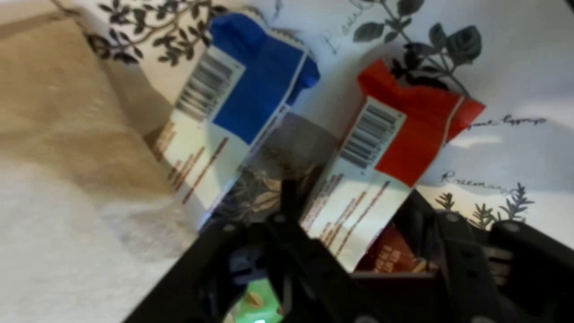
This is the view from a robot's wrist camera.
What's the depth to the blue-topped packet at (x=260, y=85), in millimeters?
The blue-topped packet at (x=260, y=85) sits about 125 mm away.
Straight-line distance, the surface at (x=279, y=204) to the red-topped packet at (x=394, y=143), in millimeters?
They're about 63 mm apart.
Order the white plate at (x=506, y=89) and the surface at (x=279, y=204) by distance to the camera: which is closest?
Going with the white plate at (x=506, y=89).
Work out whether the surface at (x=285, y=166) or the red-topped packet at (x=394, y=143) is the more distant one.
The surface at (x=285, y=166) sits farther back.
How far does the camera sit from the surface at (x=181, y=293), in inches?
Around 3.4 in.
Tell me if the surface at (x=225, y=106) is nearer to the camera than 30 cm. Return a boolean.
True
